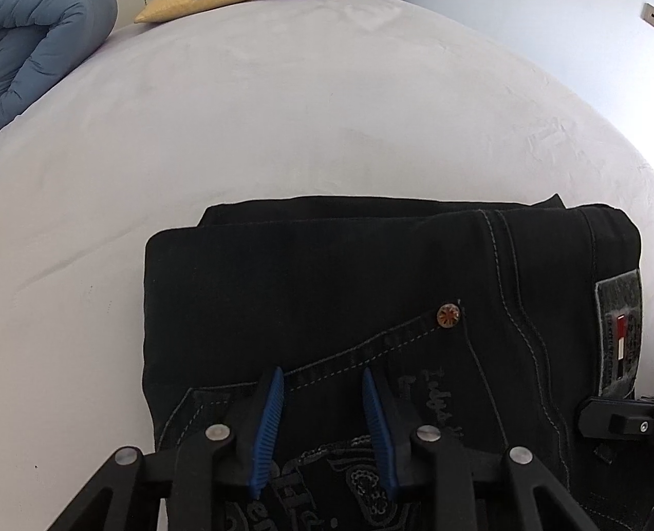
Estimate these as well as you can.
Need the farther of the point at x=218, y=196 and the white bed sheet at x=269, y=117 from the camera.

white bed sheet at x=269, y=117

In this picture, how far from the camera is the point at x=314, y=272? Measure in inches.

5.9

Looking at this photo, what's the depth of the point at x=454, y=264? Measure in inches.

5.9

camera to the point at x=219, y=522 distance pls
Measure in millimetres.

49

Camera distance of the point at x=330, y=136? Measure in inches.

9.3

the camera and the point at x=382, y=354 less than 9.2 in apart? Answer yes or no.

Yes.

